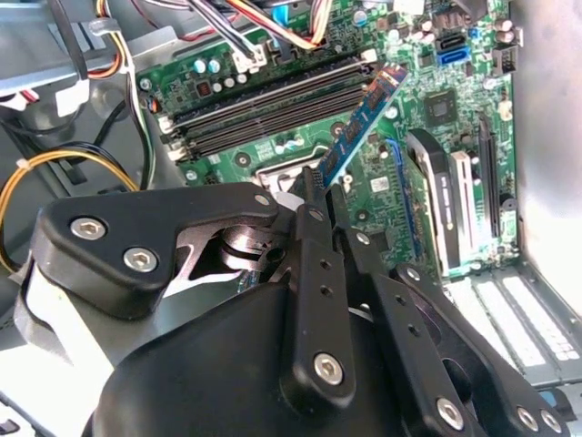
### How far off is the ram at 358,127 from the spot at pixel 412,137?
Approximately 81 millimeters.

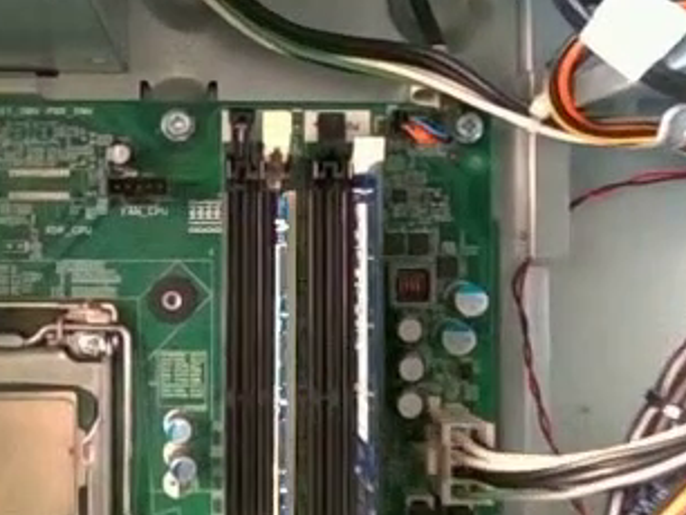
### How far off is the CPU socket at 14,460 from the spot at pixel 371,489?
Approximately 85 millimeters.

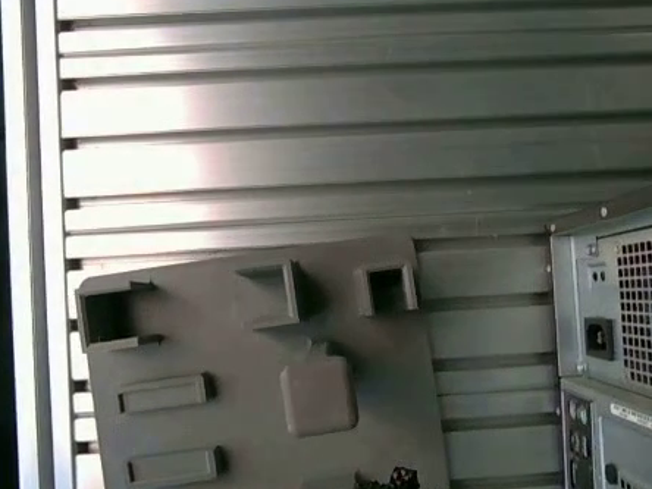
### How far off is the grey fixture tray at 243,433 from the spot at pixel 630,82?
Approximately 346 millimeters.

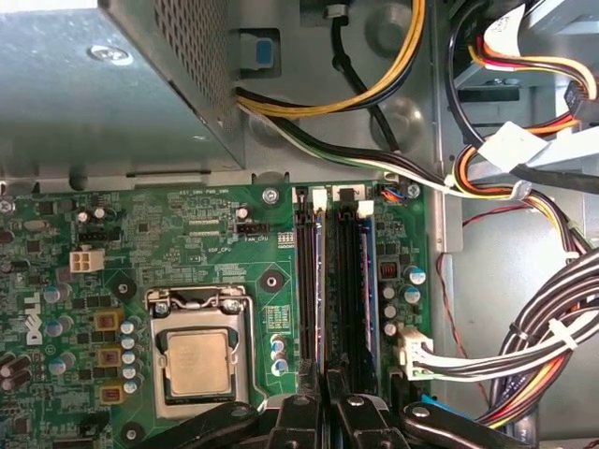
### How far off is the CPU socket at 195,359 from the spot at pixel 250,124?
Approximately 124 millimeters.

